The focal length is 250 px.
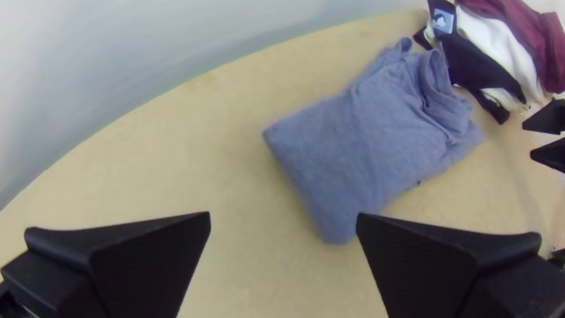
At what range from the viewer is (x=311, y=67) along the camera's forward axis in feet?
1.152

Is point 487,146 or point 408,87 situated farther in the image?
point 487,146

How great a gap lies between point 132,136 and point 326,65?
294 mm

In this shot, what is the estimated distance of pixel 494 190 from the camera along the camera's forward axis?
11.67 inches

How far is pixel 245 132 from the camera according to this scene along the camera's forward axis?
29.5 cm

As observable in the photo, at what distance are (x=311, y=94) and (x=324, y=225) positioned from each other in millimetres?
183

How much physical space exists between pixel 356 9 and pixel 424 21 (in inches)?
7.54

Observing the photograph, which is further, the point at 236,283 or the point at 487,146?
the point at 487,146

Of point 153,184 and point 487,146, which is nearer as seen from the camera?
point 153,184

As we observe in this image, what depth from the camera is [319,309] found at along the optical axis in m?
0.220

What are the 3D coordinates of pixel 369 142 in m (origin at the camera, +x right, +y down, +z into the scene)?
(0.092, -0.017, 0.252)

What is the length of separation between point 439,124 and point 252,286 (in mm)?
296

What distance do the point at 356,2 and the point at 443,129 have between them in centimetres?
46.5

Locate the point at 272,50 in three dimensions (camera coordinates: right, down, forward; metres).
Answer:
(-0.016, -0.168, 0.359)

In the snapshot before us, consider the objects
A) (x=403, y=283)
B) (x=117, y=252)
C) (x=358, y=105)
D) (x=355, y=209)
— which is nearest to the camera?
(x=117, y=252)

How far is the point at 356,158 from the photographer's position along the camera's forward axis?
23.7 centimetres

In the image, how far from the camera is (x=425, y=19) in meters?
0.473

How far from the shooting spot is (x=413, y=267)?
6.4 centimetres

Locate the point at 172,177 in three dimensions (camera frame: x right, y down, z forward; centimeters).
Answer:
(-12.5, 2.2, 26.4)

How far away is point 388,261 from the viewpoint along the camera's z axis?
0.263 feet

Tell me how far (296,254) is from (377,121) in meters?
0.178

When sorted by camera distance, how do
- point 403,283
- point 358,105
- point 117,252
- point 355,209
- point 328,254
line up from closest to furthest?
1. point 117,252
2. point 403,283
3. point 355,209
4. point 328,254
5. point 358,105

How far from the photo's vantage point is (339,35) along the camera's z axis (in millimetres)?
392
